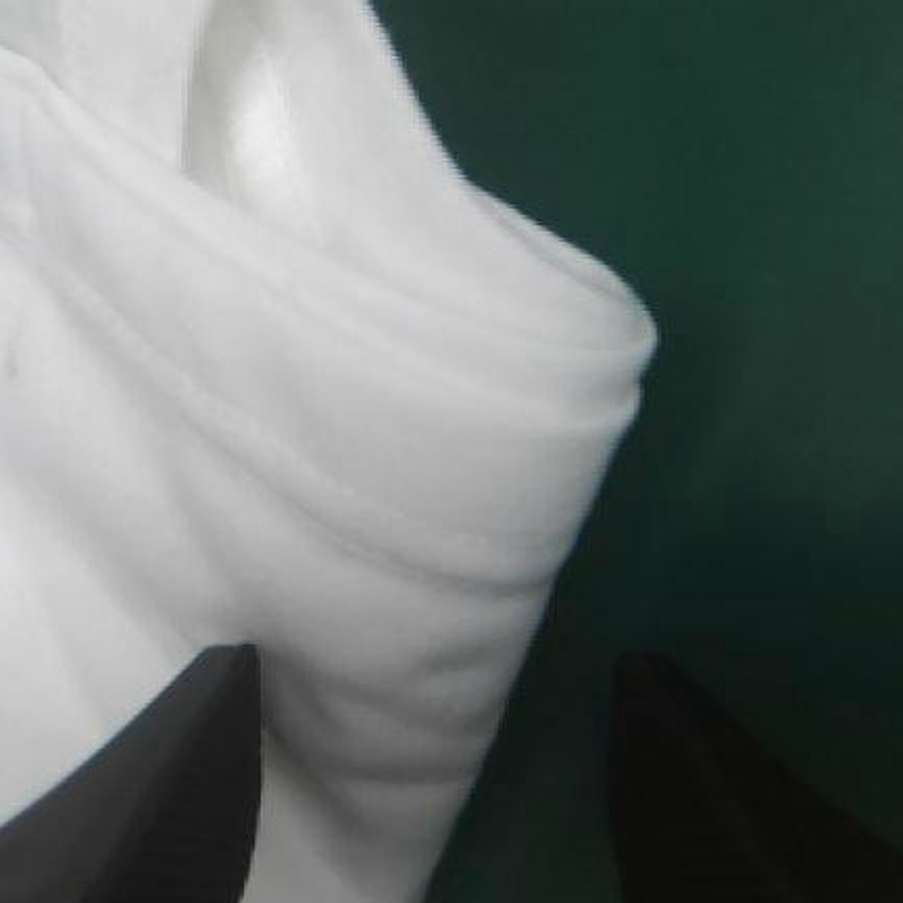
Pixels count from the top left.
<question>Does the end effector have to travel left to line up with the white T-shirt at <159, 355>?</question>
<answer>yes</answer>
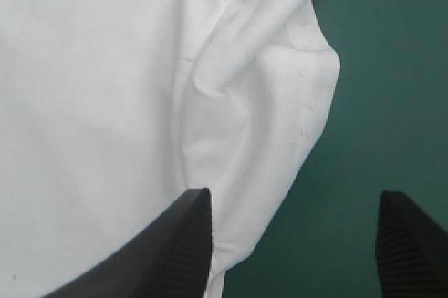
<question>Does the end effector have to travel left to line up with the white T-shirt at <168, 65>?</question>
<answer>yes</answer>
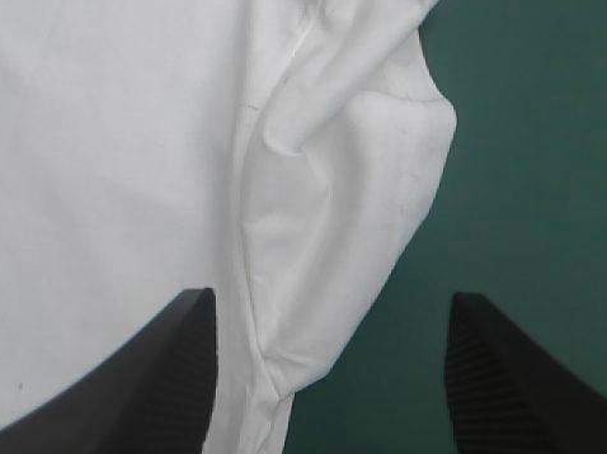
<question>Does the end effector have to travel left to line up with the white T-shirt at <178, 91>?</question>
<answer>yes</answer>
